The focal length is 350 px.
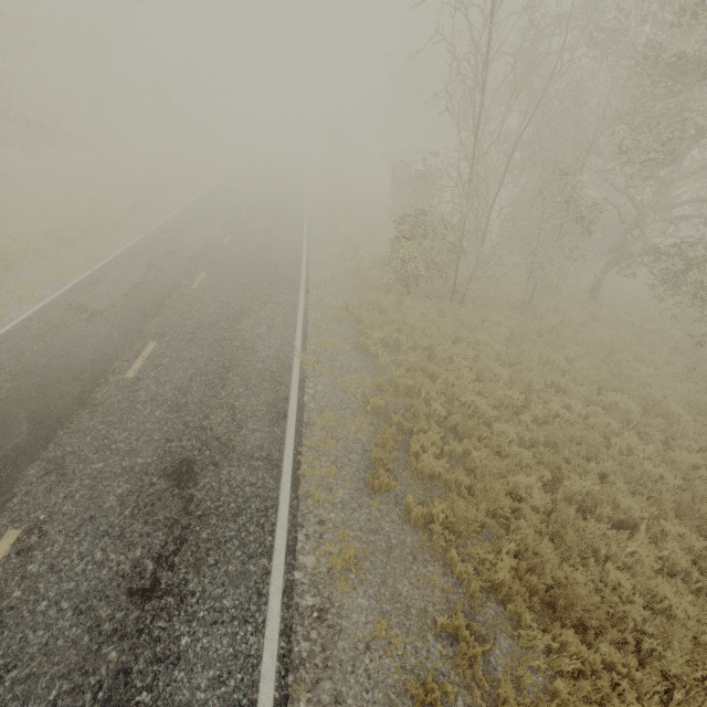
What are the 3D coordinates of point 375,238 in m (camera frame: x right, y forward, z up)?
(1.23, 20.27, 6.62)

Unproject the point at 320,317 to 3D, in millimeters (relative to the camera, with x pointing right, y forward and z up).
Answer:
(-1107, 12008, 1220)

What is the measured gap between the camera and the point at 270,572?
5016mm

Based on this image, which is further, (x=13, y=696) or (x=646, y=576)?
(x=646, y=576)

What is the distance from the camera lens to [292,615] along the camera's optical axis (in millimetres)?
4715

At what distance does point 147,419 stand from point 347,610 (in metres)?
4.97

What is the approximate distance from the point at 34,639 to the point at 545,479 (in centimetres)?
824

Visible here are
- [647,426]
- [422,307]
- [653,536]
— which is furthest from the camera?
[422,307]

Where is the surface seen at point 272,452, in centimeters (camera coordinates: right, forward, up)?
(-156, 677, -189)

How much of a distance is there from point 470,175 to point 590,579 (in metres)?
10.6

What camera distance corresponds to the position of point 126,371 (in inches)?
313

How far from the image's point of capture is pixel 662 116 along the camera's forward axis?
9.23 meters

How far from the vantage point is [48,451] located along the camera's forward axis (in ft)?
19.7

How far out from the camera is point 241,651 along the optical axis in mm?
4238

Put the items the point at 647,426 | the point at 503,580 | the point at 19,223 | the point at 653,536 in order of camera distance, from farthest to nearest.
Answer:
the point at 19,223 > the point at 647,426 > the point at 653,536 > the point at 503,580

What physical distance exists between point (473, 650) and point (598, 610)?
2074 millimetres

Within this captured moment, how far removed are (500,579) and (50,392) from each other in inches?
346

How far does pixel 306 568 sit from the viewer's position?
5.26 meters

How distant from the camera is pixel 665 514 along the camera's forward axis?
6852 mm

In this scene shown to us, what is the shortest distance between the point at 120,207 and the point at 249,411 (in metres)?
17.5

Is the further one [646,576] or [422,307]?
[422,307]
